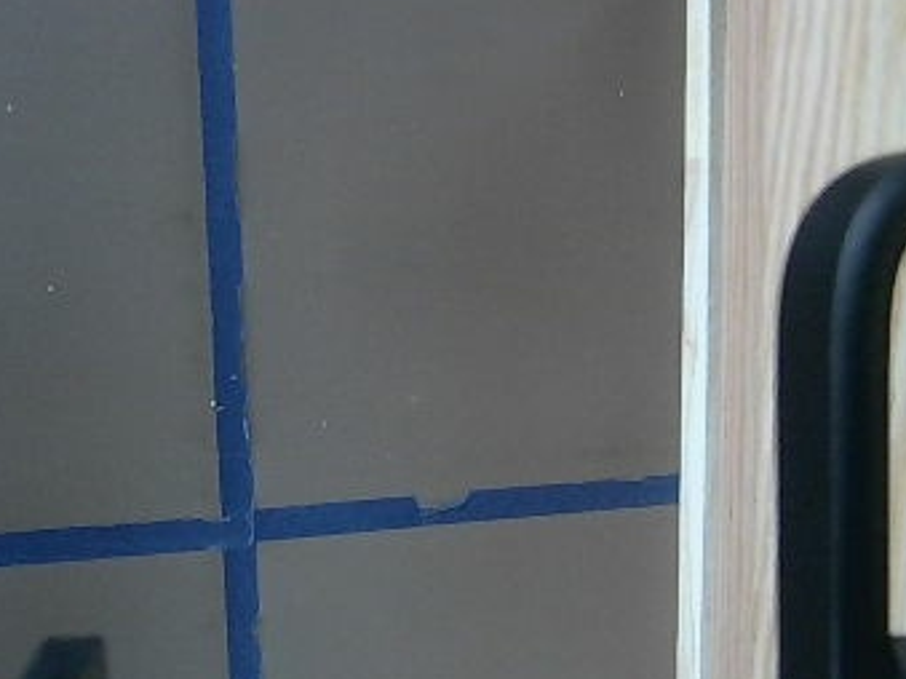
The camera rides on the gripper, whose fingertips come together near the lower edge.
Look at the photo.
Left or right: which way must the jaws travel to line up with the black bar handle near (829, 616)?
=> right
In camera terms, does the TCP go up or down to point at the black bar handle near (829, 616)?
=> up
